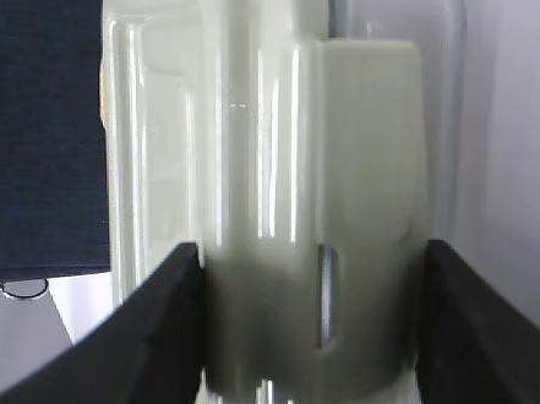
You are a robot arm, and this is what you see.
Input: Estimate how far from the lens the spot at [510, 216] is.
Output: I'd say 12.4 cm.
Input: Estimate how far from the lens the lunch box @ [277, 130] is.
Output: I'd say 8.7 cm.
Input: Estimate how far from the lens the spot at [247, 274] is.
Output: I'd say 9.6 cm.
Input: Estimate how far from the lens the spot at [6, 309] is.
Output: I'd say 102.6 cm.
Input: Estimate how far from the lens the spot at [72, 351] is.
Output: I'd say 8.3 cm.
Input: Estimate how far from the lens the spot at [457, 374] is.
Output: I'd say 9.0 cm.
